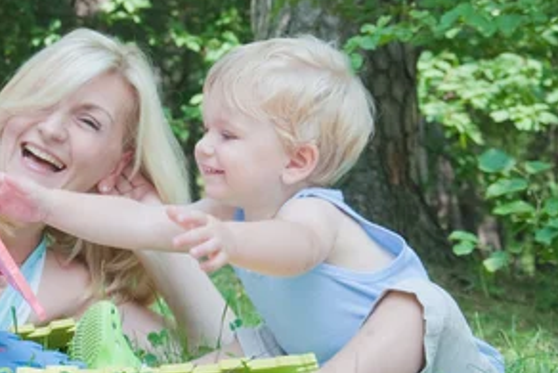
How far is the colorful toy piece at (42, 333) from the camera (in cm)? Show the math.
Opposite edges: (16, 328), (73, 337)
True span ≈ 12.4 cm
Span in the image = √((73 − 16)² + (337 − 328)²) = 58 px
Focal length ≈ 1310 px
Depth = focal length × true span / span in the image = 1310 × 12.4 / 58 = 280.1 cm
